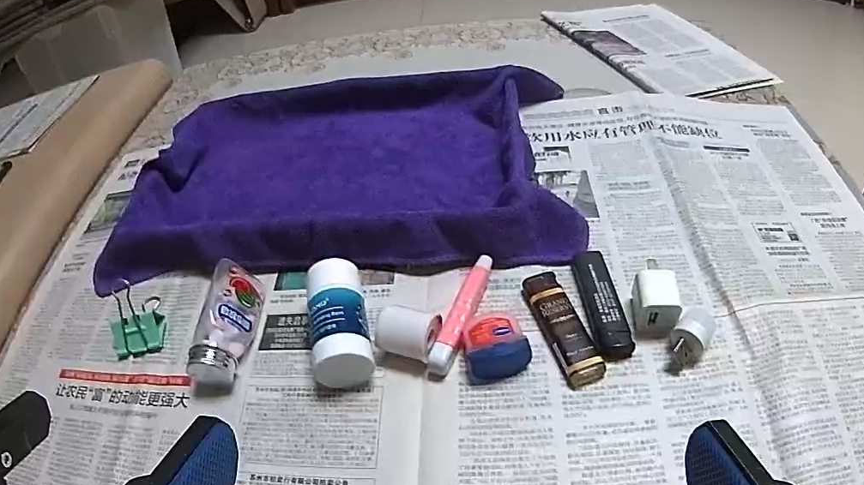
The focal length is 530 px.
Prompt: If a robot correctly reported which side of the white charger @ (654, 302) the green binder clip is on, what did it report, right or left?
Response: left

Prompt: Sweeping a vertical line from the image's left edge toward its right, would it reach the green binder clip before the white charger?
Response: yes

